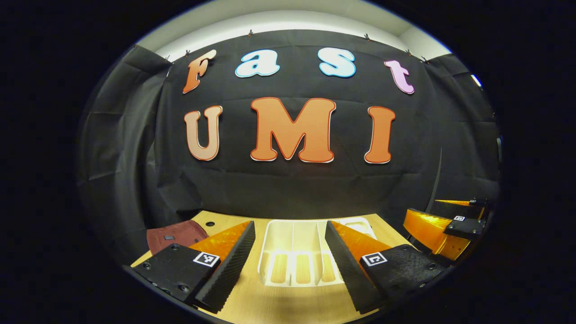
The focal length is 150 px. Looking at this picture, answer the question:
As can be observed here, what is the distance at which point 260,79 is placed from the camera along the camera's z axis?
56.6 cm

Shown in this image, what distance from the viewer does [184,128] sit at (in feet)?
2.174

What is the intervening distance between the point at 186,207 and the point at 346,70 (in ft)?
4.226

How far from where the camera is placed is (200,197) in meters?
0.767

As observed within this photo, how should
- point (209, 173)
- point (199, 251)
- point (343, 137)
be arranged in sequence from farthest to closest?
1. point (209, 173)
2. point (343, 137)
3. point (199, 251)

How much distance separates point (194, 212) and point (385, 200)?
1203 millimetres

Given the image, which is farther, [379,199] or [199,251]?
[379,199]

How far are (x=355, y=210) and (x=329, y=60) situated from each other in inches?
36.55

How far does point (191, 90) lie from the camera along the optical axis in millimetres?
591

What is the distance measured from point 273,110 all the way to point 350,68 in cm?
48.6

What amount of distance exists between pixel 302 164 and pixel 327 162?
0.384 feet

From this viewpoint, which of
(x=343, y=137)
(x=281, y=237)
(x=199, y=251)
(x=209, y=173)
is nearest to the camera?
(x=199, y=251)

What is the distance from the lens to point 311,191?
2.281 ft

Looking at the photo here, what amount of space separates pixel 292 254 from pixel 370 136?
67.4cm

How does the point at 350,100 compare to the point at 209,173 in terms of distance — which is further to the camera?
the point at 209,173

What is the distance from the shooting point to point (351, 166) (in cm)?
63.5

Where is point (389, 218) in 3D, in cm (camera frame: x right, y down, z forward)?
(63.2, 37.4, 66.5)

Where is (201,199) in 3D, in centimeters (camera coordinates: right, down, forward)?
(-53.5, 24.5, 76.8)

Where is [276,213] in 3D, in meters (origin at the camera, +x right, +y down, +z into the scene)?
(-0.060, 0.301, 0.748)

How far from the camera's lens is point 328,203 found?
0.711 m

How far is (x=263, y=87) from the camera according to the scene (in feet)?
1.883

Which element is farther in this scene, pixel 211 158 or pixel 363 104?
pixel 211 158

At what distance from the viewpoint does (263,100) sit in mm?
578
